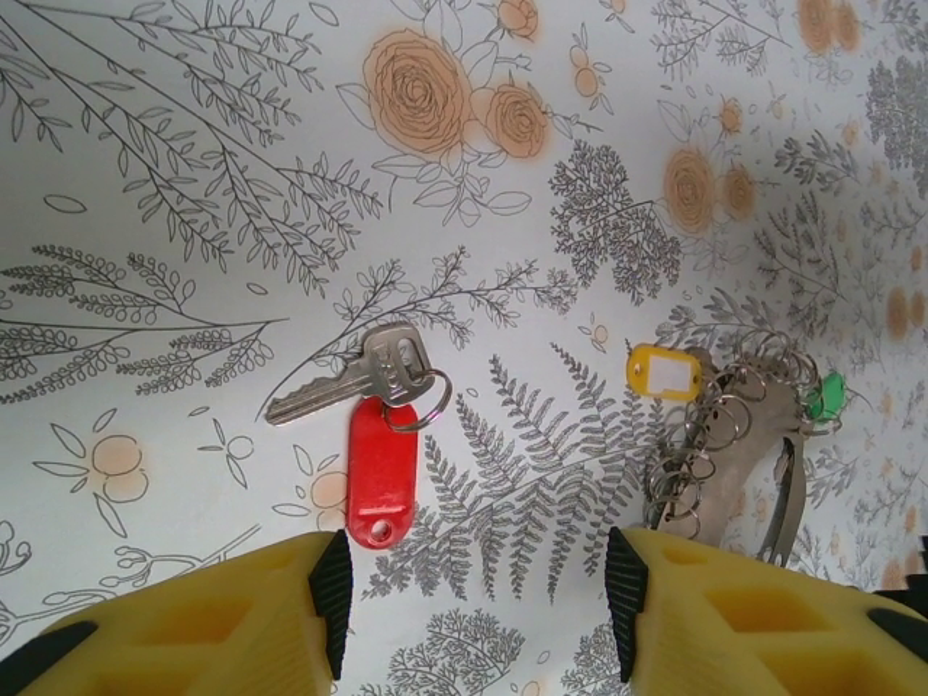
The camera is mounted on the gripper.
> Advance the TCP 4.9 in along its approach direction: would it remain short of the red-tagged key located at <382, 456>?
Nope
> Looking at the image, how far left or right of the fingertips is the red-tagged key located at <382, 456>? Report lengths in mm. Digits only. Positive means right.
-29
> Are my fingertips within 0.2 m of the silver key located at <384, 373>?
Yep
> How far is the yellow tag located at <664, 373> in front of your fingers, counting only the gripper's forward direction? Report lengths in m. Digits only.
0.156
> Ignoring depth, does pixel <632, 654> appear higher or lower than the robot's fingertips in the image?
Lower
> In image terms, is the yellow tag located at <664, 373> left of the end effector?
Nope
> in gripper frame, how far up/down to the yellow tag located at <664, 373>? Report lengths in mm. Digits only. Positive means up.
-50
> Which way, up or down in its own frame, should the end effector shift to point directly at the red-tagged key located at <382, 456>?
down
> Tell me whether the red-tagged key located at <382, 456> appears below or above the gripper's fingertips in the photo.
Above
